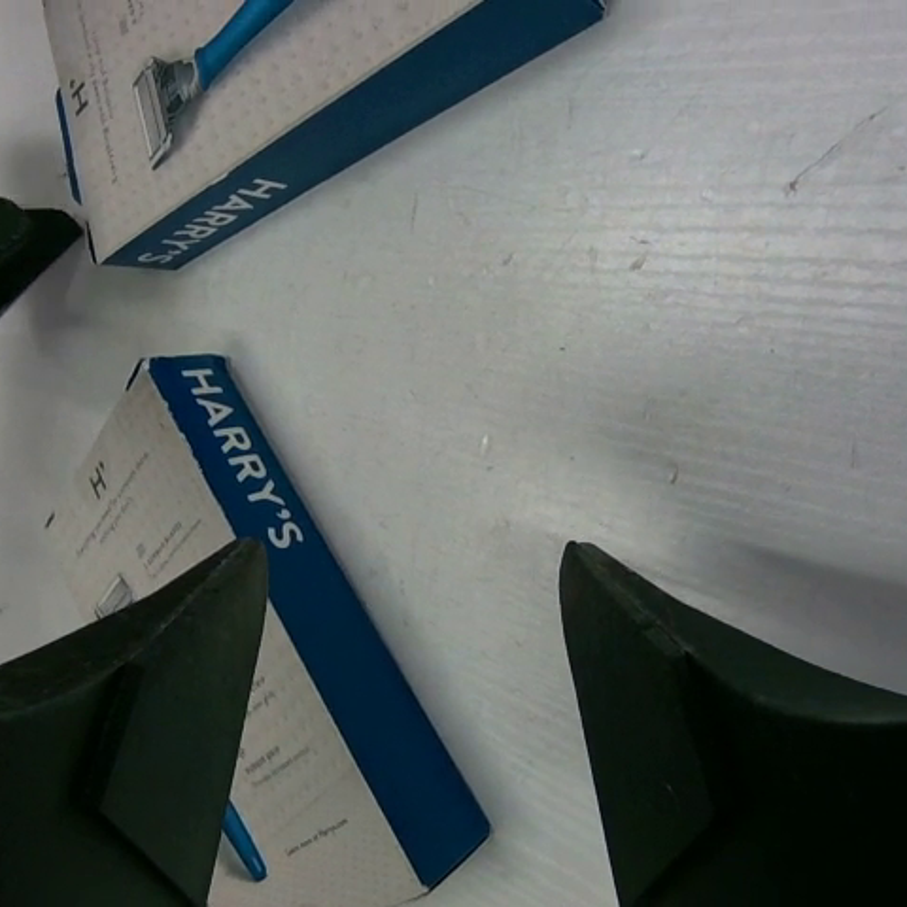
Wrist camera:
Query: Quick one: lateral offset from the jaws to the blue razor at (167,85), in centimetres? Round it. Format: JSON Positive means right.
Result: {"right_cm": -7}
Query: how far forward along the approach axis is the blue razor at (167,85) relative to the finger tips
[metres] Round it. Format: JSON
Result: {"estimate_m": 0.15}
